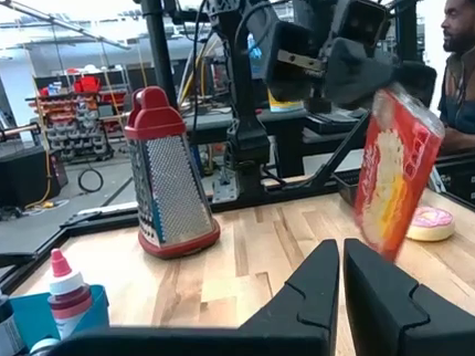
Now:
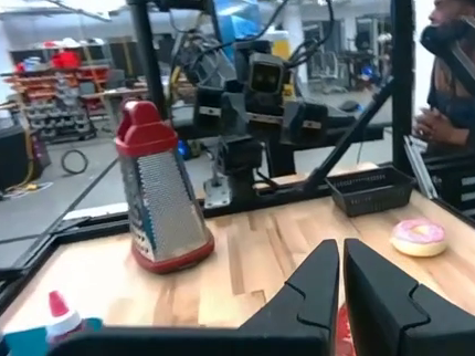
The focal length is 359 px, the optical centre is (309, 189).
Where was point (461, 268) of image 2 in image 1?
[470, 250]
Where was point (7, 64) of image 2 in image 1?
[31, 90]
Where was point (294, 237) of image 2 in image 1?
[300, 227]
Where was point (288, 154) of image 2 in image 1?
[298, 158]
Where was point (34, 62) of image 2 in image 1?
[57, 87]
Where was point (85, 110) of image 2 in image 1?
[103, 132]
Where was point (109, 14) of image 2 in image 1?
[129, 42]
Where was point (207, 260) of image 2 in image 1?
[212, 247]
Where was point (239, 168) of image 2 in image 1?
[247, 163]
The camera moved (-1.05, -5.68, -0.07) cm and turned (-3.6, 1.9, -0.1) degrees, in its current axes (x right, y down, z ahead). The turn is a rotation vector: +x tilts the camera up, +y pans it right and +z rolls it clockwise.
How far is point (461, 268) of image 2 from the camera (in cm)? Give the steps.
In image 1: (470, 250)
Lens distortion: small
With the camera's turn undone = (470, 250) rotated by (3.6, -1.9, 0.1) degrees = (455, 227)
Shift in y = 227 - 268 = -41 px
Pixels from centre = 227 - 189 = 38 px
Depth = (focal length * move down - pixels from centre * move ahead) / shift = (359 * (-5.68) - 38 * (-0.07)) / (-41) = (-2039.12 - (-2.66)) / (-41) = -2036.46 / (-41) = 49.7 cm
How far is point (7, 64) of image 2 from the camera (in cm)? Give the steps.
In image 1: (31, 90)
Lens distortion: small
With the camera's turn undone = (31, 90) rotated by (3.6, -1.9, 0.1) degrees = (6, 62)
Shift in y = 62 - 64 = -2 px, too small to triangulate
Depth by eye ≈ 395.6 cm
